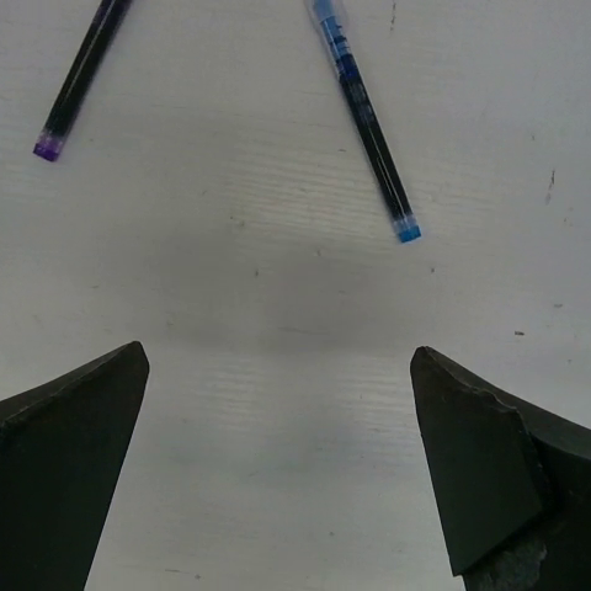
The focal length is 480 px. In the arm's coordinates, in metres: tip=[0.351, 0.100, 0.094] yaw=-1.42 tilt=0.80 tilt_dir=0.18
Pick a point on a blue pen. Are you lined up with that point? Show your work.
Blue pen: pixel (367, 123)
Spot straight below the gripper: (290, 323)
Offset right in the picture ≈ 0.034 m
Offset up in the picture ≈ 0.089 m
Picture right, in the arm's axes = (cos(yaw), sin(yaw)) = (cos(-1.42), sin(-1.42)) = (0.150, -0.989)
Picture up, in the arm's axes = (-sin(yaw), cos(yaw)) = (0.989, 0.150)
Move = offset right * picture right + offset up * picture up = 0.034 * (0.150, -0.989) + 0.089 * (0.989, 0.150) = (0.093, -0.020) m
Goal = tip + move = (0.351, 0.100) + (0.093, -0.020) = (0.444, 0.080) m
Distance to move = sqrt(0.093^2 + (-0.020)^2) = 0.095 m
Lined up (within 0.02 m)? 0.095 >= 0.02, so no
